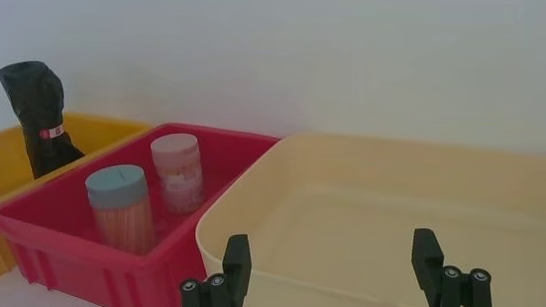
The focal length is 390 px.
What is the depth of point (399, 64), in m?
0.415
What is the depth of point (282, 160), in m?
0.443
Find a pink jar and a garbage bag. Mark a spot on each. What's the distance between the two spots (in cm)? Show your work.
Pink jar: pixel (173, 152), depth ~ 40.4 cm
Garbage bag: pixel (33, 87), depth ~ 40.2 cm
Offset across the image ~ 16.2 cm
Depth offset = 40.4 - 40.2 = 0.2 cm
Distance = sqrt(offset across the image**2 + depth offset**2) = sqrt(16.2**2 + 0.2**2) = 16.2 cm
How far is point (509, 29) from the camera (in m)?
0.372
